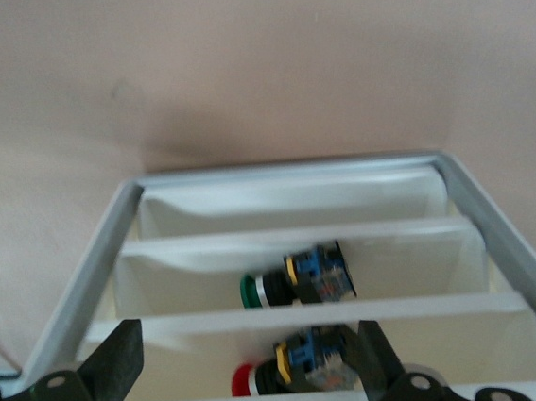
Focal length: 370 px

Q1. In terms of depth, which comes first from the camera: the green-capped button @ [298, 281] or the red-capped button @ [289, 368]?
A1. The red-capped button.

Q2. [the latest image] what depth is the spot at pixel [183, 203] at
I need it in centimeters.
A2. 32.1 cm.

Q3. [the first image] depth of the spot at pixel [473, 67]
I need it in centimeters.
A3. 26.9 cm.

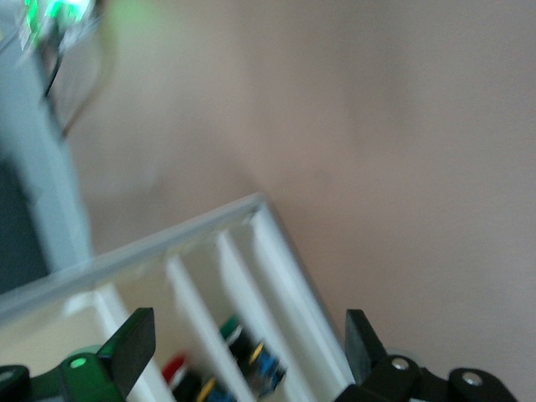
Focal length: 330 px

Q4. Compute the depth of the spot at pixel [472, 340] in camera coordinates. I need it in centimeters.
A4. 30.8 cm.

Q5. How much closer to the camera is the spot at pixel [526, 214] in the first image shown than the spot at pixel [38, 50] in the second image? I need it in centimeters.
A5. 22.6 cm.

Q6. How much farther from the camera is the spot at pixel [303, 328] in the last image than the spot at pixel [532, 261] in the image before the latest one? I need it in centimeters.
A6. 17.2 cm.

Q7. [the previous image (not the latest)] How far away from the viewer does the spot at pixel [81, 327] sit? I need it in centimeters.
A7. 21.3 cm.

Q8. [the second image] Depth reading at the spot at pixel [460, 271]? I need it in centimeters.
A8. 30.0 cm.

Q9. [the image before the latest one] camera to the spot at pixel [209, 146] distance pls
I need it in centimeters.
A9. 31.3 cm.

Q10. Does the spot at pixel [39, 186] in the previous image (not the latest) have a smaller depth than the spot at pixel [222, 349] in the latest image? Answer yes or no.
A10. No.

